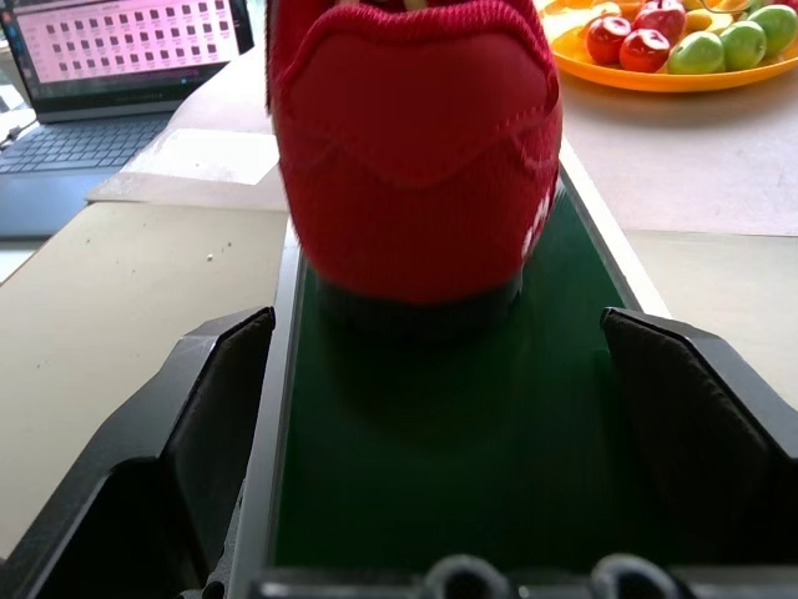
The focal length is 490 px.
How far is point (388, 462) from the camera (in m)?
0.09
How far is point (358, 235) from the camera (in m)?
0.09
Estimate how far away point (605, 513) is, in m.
0.08
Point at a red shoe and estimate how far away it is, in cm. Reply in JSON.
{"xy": [419, 119], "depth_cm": 7.7}
